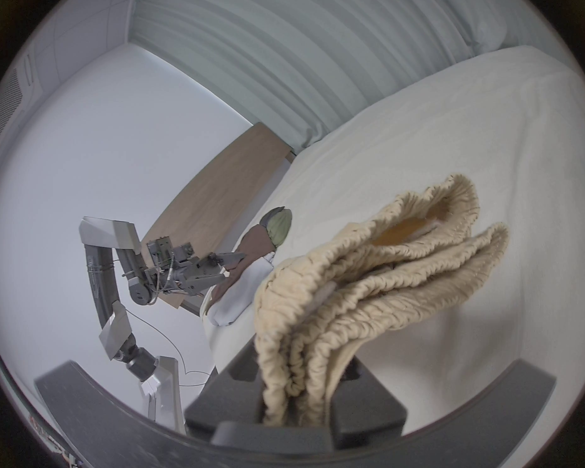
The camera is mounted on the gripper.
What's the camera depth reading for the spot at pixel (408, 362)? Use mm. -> 116 mm
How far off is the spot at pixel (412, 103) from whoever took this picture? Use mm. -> 427 mm
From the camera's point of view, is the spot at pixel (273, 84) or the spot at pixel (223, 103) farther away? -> the spot at pixel (223, 103)
